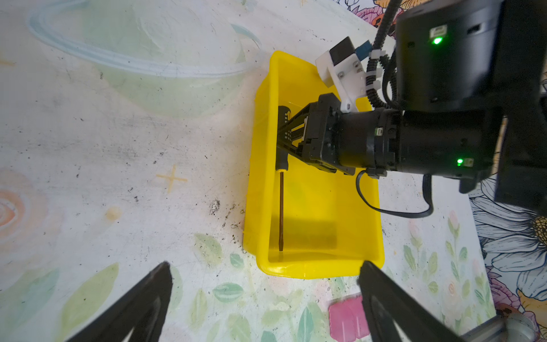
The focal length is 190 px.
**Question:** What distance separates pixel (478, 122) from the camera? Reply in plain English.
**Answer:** Estimated at 13.6 cm.

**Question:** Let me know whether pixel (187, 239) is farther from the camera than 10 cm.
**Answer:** yes

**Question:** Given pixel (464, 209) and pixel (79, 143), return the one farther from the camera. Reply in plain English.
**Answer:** My answer is pixel (464, 209).

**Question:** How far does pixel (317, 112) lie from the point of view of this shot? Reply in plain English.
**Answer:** Maybe 20.3 cm.

